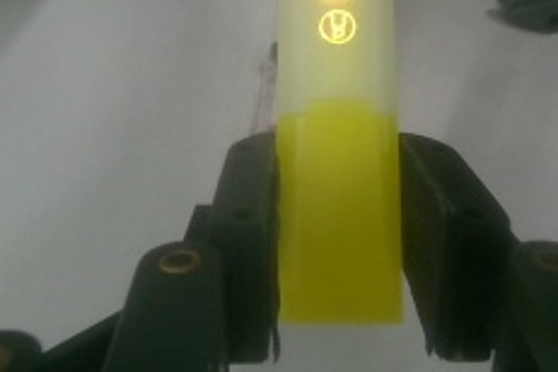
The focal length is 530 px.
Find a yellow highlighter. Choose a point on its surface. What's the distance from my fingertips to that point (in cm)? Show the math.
Where the fingertips would meet: pixel (332, 180), depth ≈ 11.4 cm
Yellow highlighter: pixel (334, 10), depth ≈ 9.0 cm
Forward = object depth − fingertip depth = 9.0 − 11.4 = -2.4 cm
Right of the fingertips ≈ -0.2 cm
Down from the fingertips ≈ -3.0 cm
Distance = √(forward² + right² + down²) = √((-2.4)² + (-0.2)² + (-3.0)²) = 3.8 cm
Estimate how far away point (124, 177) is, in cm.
15.9
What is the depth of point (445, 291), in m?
0.073
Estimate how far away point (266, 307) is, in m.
0.073
